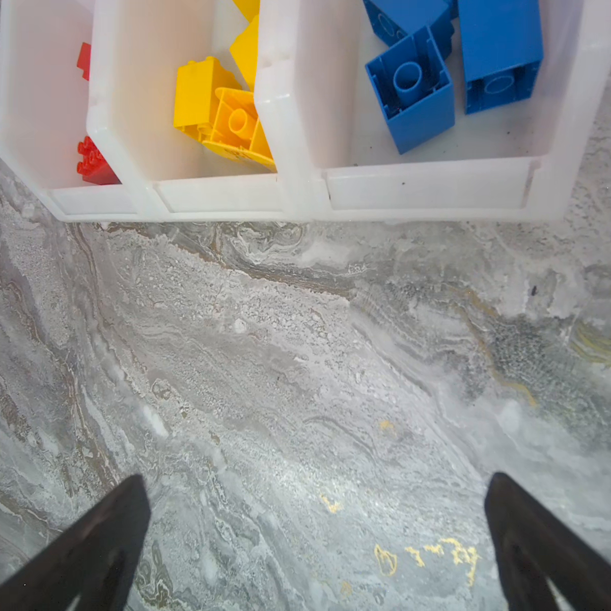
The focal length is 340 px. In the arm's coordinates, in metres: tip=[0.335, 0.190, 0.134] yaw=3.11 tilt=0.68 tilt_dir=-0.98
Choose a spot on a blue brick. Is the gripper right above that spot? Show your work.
Blue brick: at (408, 73)
Going straight down, the gripper lands at: (398, 403)
Gap right in the picture: about 0.018 m
Gap up in the picture: about 0.155 m
Picture right, in the arm's axes = (cos(yaw), sin(yaw)) = (cos(3.11), sin(3.11)) = (-1.000, 0.032)
Picture up, in the arm's axes = (-sin(yaw), cos(yaw)) = (-0.032, -1.000)
Move = gap right * picture right + gap up * picture up = 0.018 * (-1.000, 0.032) + 0.155 * (-0.032, -1.000) = (-0.023, -0.154) m
Goal = tip + move = (0.335, 0.190) + (-0.023, -0.154) = (0.312, 0.036) m
Distance to move = sqrt((-0.023)^2 + (-0.154)^2) = 0.156 m
Lined up (within 0.02 m)? 0.156 >= 0.02, so no
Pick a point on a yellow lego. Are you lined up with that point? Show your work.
Yellow lego: at (204, 77)
Going straight down, the gripper lands at: (398, 403)
Gap right in the picture: about -0.111 m
Gap up in the picture: about 0.195 m
Picture right, in the arm's axes = (cos(yaw), sin(yaw)) = (cos(3.11), sin(3.11)) = (-1.000, 0.032)
Picture up, in the arm's axes = (-sin(yaw), cos(yaw)) = (-0.032, -1.000)
Move = gap right * picture right + gap up * picture up = -0.111 * (-1.000, 0.032) + 0.195 * (-0.032, -1.000) = (0.105, -0.199) m
Goal = tip + move = (0.335, 0.190) + (0.105, -0.199) = (0.440, -0.009) m
Distance to move = sqrt(0.105^2 + (-0.199)^2) = 0.225 m
Lined up (within 0.02 m)? 0.225 >= 0.02, so no
